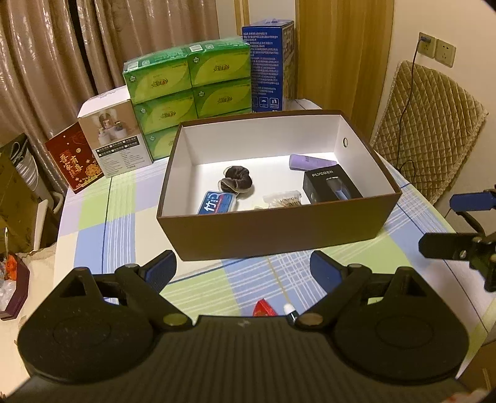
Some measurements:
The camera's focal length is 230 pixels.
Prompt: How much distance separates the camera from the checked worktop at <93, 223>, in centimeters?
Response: 41.4 centimeters

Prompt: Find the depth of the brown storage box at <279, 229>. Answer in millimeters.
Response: 302 millimeters

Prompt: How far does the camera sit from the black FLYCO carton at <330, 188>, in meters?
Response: 0.382 meters

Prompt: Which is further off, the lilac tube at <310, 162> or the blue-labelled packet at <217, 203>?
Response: The lilac tube

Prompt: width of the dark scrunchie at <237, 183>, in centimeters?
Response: 5.2 centimeters

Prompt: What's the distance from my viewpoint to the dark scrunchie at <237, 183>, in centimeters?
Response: 41.7 centimeters

